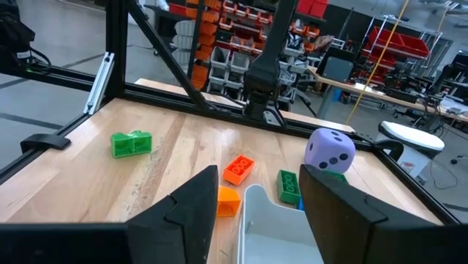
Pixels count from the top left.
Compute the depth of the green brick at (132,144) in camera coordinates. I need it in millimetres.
400 millimetres
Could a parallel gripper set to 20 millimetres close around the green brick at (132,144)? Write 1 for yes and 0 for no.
0
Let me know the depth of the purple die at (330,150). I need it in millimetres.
479 millimetres
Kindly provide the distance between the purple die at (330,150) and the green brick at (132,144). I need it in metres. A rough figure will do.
0.38 metres
